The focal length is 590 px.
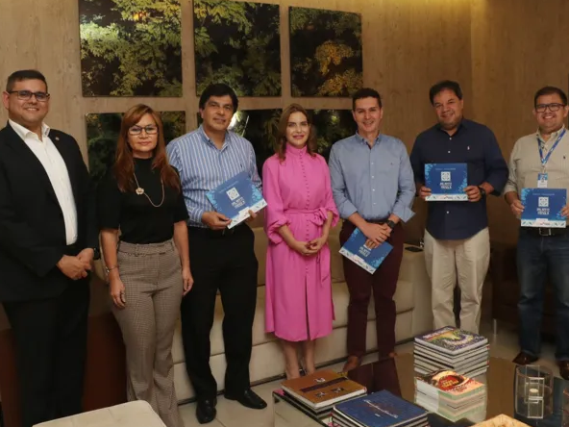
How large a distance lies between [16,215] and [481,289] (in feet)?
9.19

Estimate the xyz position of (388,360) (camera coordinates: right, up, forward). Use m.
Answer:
(0.57, -0.80, 3.22)

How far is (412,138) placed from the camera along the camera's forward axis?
5.77m

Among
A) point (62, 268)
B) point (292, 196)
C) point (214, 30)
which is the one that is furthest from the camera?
point (214, 30)

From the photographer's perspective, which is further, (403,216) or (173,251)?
(403,216)

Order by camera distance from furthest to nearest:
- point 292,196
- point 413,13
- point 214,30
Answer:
point 413,13
point 214,30
point 292,196

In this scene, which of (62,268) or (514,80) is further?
(514,80)

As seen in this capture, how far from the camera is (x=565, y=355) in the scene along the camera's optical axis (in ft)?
12.2

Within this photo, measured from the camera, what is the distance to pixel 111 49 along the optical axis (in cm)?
407

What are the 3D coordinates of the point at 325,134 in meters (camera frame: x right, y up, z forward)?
(0.35, 0.68, 5.11)

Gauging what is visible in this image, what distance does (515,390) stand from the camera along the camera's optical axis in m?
2.74

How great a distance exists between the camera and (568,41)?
17.1 feet

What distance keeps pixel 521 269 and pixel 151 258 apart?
93.5 inches

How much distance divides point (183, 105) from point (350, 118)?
1573 mm

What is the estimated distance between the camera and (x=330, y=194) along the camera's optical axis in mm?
3462

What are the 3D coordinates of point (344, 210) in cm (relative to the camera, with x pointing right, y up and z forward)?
(36, 2, 356)

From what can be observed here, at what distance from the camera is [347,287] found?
3.97 metres

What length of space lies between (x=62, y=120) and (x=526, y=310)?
3321 millimetres

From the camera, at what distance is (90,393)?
3.12 meters

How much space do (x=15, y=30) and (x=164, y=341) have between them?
7.58 ft

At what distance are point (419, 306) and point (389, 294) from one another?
2.67ft

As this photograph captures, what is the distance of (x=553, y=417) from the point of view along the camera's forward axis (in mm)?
2527

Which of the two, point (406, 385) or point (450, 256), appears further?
point (450, 256)
